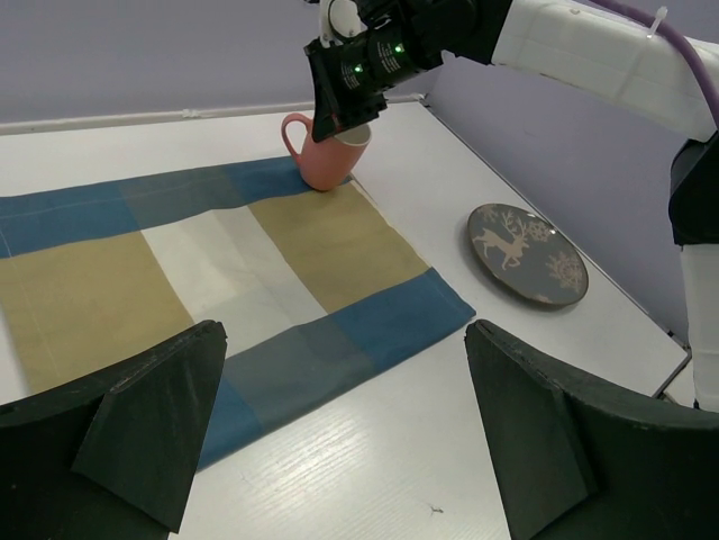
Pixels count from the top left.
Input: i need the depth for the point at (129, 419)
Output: 3.5 inches.
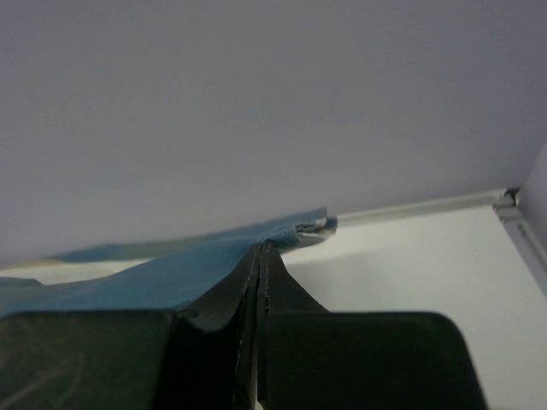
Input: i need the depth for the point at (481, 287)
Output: 20.7 inches.
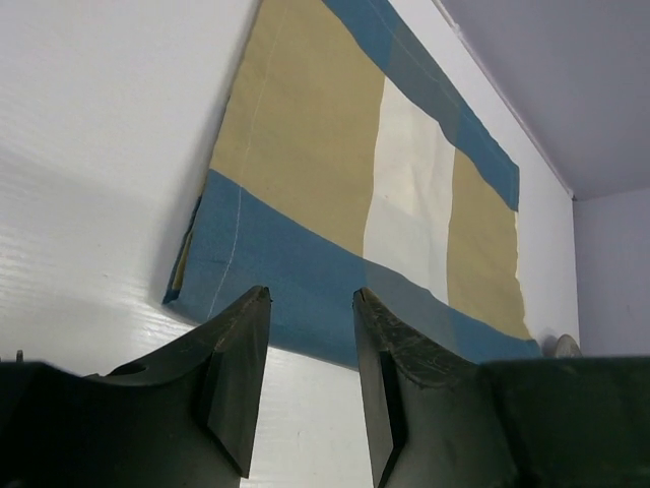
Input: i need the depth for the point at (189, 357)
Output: 3.2 inches.
